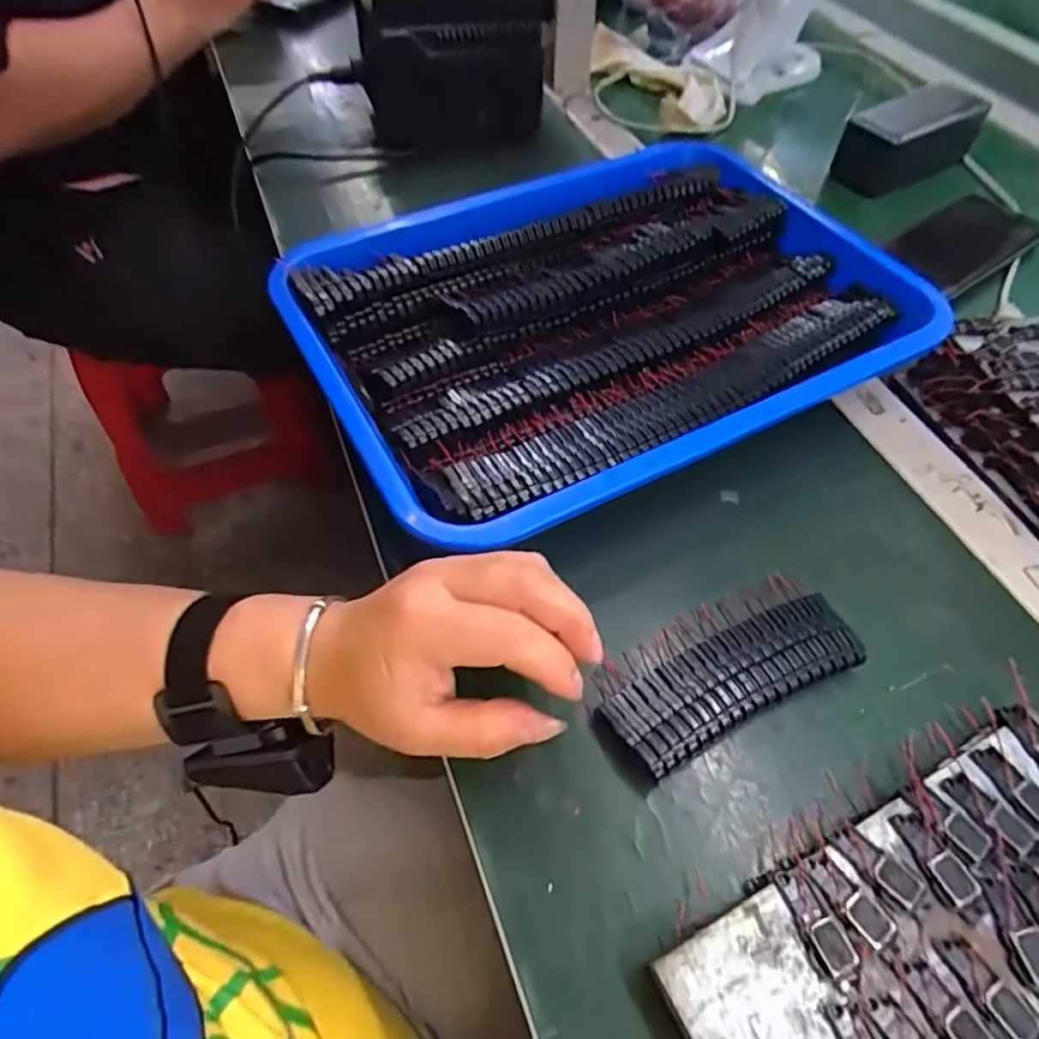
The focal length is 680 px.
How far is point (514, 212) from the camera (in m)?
0.40
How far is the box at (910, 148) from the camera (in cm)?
57.0
